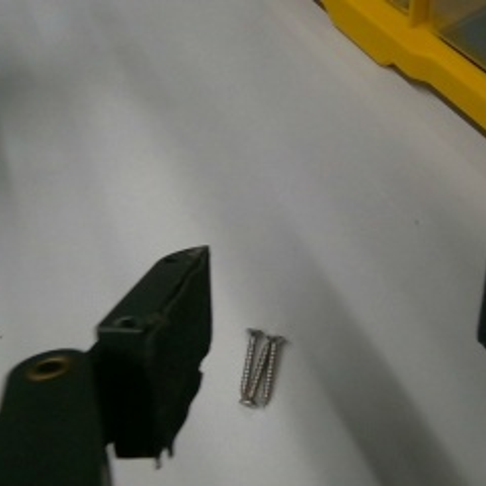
Input: Width across the screws, please. (in metres) Tell me briefly.
Output: Best guess: 0.012 m.
Input: Give an estimate of the overall length of the screws. (in metres) Tell me briefly.
Output: Approximately 0.026 m.
Input: camera to the screws distance pls
(in metres) Tell me briefly.
Output: 0.163 m, roughly.
